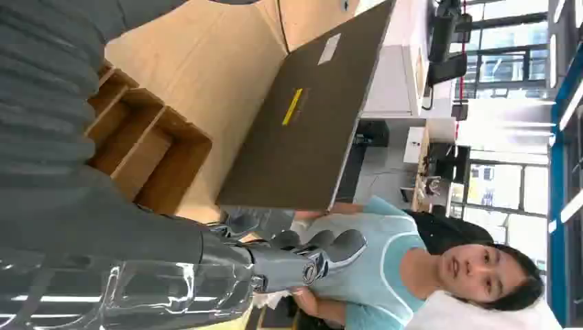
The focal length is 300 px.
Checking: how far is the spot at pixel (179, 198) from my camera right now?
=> Approximately 27.7cm
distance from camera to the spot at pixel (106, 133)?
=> Approximately 27.8cm
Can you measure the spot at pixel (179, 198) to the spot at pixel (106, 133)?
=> Approximately 9.2cm
